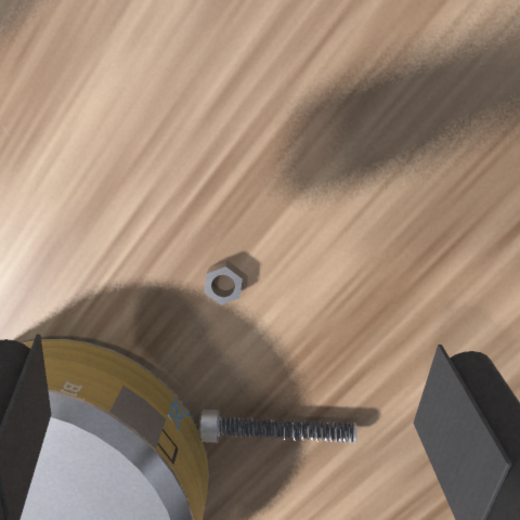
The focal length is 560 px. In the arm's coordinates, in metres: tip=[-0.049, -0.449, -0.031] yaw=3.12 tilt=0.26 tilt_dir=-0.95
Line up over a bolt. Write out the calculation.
Bolt: pixel (273, 428)
Spot straight below the gripper: (251, 287)
Error right in the image ≈ 0.009 m
Error up in the image ≈ -0.040 m
Image right, in the arm's axes = (cos(yaw), sin(yaw)) = (cos(3.12), sin(3.12)) = (-1.000, 0.022)
Image up, in the arm's axes = (-sin(yaw), cos(yaw)) = (-0.022, -1.000)
Move = error right × image right + error up × image up = 0.009 × (-1.000, 0.022) + (-0.040) × (-0.022, -1.000) = (-0.008, 0.040) m
New position = tip + move = (-0.049, -0.449) + (-0.008, 0.040) = (-0.057, -0.409) m
Length of the move = √((-0.008)² + 0.040²) = 0.041 m
Already lined up (within 0.02 m)? 0.041 ≥ 0.02, so no
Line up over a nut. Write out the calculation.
Nut: pixel (219, 293)
Spot straight below the gripper: (251, 287)
Error right in the image ≈ -0.009 m
Error up in the image ≈ -0.001 m
Image right, in the arm's axes = (cos(yaw), sin(yaw)) = (cos(3.12), sin(3.12)) = (-1.000, 0.022)
Image up, in the arm's axes = (-sin(yaw), cos(yaw)) = (-0.022, -1.000)
Move = error right × image right + error up × image up = -0.009 × (-1.000, 0.022) + (-0.001) × (-0.022, -1.000) = (0.009, 0.001) m
New position = tip + move = (-0.049, -0.449) + (0.009, 0.001) = (-0.040, -0.448) m
Length of the move = √(0.009² + 0.001²) = 0.009 m
Already lined up (within 0.02 m)? 0.009 < 0.02, so yes
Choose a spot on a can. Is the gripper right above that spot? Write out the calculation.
Can: pixel (93, 442)
Spot straight below the gripper: (251, 287)
Error right in the image ≈ -0.034 m
Error up in the image ≈ -0.030 m
Image right, in the arm's axes = (cos(yaw), sin(yaw)) = (cos(3.12), sin(3.12)) = (-1.000, 0.022)
Image up, in the arm's axes = (-sin(yaw), cos(yaw)) = (-0.022, -1.000)
Move = error right × image right + error up × image up = -0.034 × (-1.000, 0.022) + (-0.030) × (-0.022, -1.000) = (0.035, 0.029) m
New position = tip + move = (-0.049, -0.449) + (0.035, 0.029) = (-0.014, -0.420) m
Length of the move = √(0.035² + 0.029²) = 0.045 m
Lined up (within 0.02 m)? 0.045 ≥ 0.02, so no
